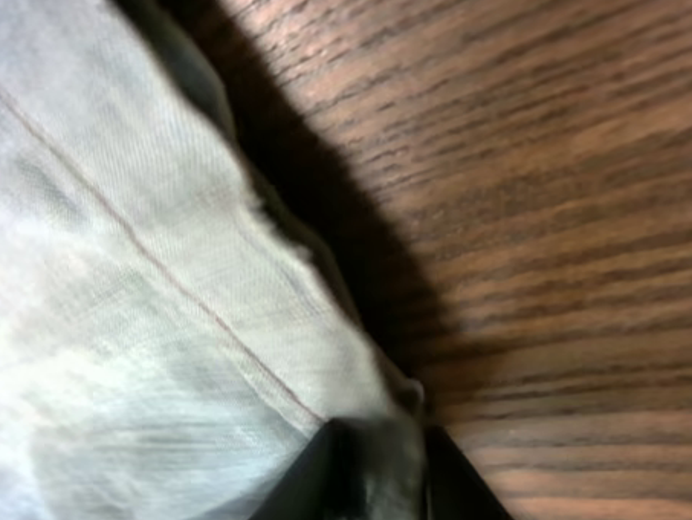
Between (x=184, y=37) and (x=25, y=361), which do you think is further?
(x=25, y=361)

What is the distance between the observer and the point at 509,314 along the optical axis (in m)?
0.072

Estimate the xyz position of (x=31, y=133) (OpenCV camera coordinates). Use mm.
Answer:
(-54, -22, 88)

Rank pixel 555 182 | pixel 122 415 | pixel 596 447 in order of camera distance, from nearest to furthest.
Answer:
1. pixel 555 182
2. pixel 596 447
3. pixel 122 415

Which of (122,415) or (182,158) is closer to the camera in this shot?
(182,158)

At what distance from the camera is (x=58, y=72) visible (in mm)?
77

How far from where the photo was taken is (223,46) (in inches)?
2.50

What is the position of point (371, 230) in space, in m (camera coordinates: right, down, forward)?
(0.004, -0.004, 0.072)

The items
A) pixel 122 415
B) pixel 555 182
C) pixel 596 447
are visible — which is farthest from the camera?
pixel 122 415

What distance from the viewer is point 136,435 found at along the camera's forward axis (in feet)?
0.449

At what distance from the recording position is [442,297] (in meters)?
0.075

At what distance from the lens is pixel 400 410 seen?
81 mm

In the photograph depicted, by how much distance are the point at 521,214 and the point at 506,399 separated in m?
0.038

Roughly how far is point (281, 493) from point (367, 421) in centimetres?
2.3

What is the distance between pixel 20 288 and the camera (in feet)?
0.400

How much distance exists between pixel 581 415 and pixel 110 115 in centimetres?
8.8

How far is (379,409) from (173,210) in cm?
4.7

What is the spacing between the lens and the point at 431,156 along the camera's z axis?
2.39 inches

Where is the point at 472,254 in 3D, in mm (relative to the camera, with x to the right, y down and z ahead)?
(18, -1, 68)

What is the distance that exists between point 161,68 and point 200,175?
0.015 meters

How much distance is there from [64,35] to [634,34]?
0.073 meters

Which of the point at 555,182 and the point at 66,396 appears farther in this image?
the point at 66,396

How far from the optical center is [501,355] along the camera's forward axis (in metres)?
0.077
